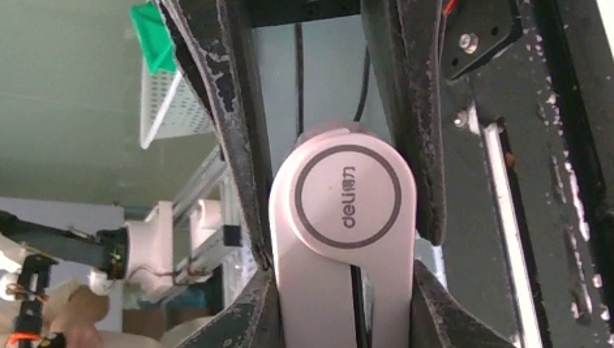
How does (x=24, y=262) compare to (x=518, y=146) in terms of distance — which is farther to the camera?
(x=24, y=262)

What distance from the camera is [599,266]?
11.44 inches

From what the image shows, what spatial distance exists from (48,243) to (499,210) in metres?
0.80

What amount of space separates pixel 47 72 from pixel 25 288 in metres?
0.70

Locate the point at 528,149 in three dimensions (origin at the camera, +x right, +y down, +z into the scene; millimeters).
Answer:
(139, -16, 342)

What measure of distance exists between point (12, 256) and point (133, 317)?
23.2cm

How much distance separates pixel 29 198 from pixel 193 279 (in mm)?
1274

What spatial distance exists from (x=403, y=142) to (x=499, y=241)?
0.849ft

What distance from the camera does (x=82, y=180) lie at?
188.7 cm

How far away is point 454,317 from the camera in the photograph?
3.88 inches

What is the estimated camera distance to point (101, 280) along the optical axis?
0.98 metres

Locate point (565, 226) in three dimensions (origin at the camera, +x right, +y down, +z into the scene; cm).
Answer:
(15.0, 3.0, 31.2)

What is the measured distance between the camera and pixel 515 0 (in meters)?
0.36

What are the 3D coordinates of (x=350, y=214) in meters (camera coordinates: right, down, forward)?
(0.009, 0.008, 0.109)

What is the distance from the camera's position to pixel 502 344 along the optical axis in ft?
0.28

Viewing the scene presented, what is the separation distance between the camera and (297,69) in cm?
65.2

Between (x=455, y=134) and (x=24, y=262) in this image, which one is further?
(x=24, y=262)

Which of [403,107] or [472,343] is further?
[403,107]

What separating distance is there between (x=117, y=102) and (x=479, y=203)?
4.464 ft

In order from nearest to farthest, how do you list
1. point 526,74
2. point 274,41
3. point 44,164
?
1. point 526,74
2. point 274,41
3. point 44,164

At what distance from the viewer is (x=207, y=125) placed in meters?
0.87

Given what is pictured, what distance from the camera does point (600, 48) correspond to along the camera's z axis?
31.1 cm

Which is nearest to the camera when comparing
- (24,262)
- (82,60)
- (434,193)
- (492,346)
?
(492,346)
